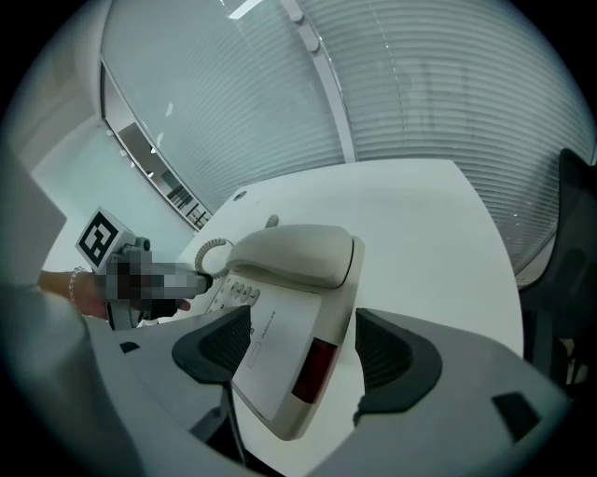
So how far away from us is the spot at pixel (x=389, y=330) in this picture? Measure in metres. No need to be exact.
It's roughly 0.06 m from the lens.
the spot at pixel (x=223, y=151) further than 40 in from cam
no
